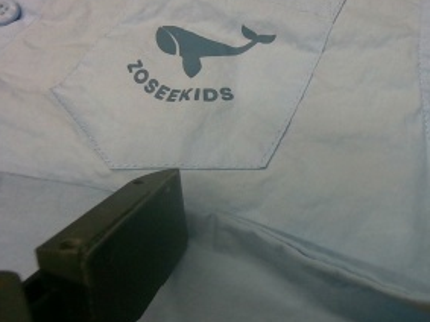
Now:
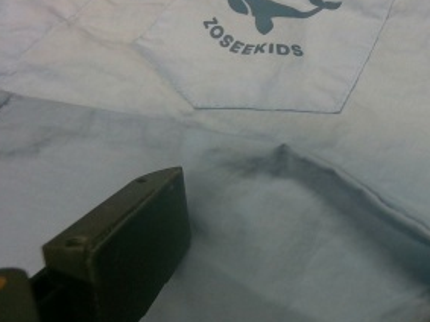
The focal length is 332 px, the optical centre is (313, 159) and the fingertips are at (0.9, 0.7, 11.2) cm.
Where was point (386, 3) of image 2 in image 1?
[322, 35]
